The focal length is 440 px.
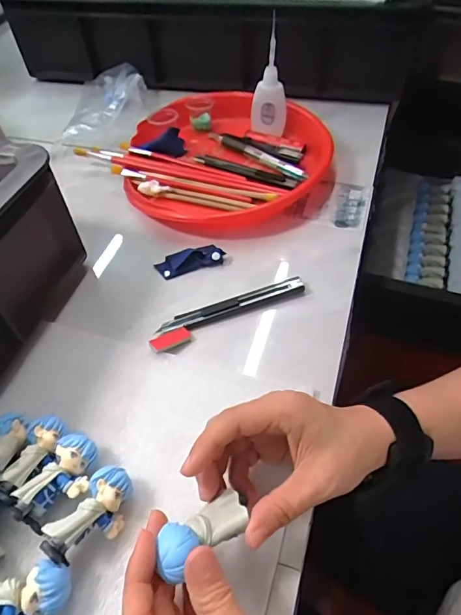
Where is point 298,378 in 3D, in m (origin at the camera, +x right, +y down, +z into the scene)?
(0.056, 0.058, 0.362)

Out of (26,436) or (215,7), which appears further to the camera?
(215,7)

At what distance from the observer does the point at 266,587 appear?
0.269 meters

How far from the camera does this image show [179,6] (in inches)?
22.96

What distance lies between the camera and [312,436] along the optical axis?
0.866 ft

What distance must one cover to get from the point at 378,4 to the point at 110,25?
1.201ft

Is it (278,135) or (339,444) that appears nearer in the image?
(339,444)

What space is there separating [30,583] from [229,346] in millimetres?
211

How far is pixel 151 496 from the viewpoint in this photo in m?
0.305

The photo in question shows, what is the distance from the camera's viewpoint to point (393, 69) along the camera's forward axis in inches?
25.73

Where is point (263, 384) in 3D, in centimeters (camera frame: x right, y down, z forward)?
(2.6, 6.2, 35.6)

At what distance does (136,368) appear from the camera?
14.46 inches

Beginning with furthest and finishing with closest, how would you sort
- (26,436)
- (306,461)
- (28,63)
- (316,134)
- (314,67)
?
(28,63) → (314,67) → (316,134) → (26,436) → (306,461)

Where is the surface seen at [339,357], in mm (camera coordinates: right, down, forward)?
(93, 42, 376)

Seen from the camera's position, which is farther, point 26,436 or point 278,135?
point 278,135

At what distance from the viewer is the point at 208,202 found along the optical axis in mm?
497

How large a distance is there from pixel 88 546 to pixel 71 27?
689mm

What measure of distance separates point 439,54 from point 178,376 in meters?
0.630

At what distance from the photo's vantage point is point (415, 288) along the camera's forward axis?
0.595 m

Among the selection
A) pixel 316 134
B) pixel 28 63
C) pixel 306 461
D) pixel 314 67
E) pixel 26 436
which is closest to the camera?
pixel 306 461

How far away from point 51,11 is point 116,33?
0.331 feet

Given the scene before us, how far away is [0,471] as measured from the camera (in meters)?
0.284

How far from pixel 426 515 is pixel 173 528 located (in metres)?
0.349
